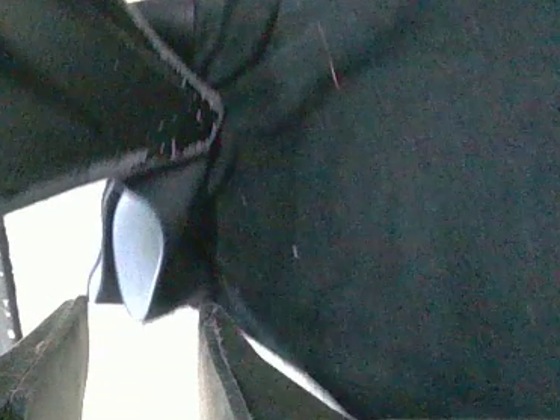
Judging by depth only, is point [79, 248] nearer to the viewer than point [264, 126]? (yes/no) no
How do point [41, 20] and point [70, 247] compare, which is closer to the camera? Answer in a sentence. Point [41, 20] is closer.
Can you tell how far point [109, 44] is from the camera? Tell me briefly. About 5.0 inches from the camera.
